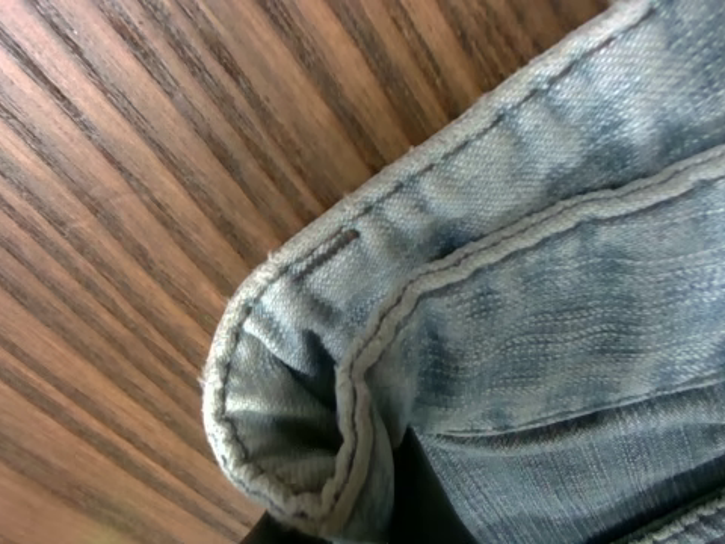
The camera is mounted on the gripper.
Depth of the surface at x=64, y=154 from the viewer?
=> 6.8 centimetres.
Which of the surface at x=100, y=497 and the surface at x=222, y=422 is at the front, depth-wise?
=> The surface at x=222, y=422.
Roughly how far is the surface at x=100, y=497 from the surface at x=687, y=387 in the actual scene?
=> 12.5 centimetres.
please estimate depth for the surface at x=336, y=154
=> 6.7 centimetres.
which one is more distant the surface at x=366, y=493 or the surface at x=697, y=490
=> The surface at x=697, y=490.
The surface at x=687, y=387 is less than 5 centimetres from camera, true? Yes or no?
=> No.
